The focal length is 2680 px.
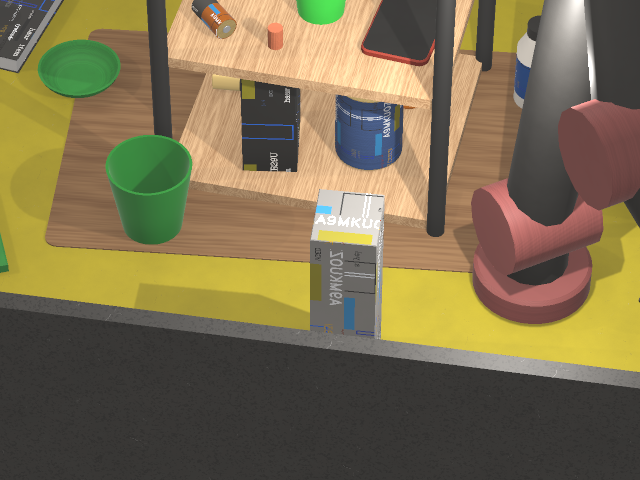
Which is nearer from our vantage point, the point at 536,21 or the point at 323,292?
the point at 323,292

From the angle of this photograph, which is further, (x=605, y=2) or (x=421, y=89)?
(x=421, y=89)

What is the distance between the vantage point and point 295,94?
2.847 m

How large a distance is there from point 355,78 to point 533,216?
0.788ft

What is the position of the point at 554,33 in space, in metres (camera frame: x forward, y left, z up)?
(2.492, -0.218, 0.192)

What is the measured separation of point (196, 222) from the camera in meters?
2.896

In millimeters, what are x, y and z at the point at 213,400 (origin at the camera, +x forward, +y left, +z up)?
(2589, 103, -155)

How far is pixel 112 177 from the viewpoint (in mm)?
2845

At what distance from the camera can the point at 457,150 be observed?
2962 mm

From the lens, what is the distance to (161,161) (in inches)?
113.32

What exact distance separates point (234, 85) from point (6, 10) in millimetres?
302

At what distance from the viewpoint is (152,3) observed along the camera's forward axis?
2.735 meters

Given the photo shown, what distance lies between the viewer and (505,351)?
2.769 m

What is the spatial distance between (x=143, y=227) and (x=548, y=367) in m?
0.551

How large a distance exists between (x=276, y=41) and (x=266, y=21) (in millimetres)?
48

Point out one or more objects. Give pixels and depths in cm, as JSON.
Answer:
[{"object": "box", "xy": [347, 264], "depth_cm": 260.5}, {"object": "battery", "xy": [215, 17], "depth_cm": 280.5}]

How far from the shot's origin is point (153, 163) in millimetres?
2881
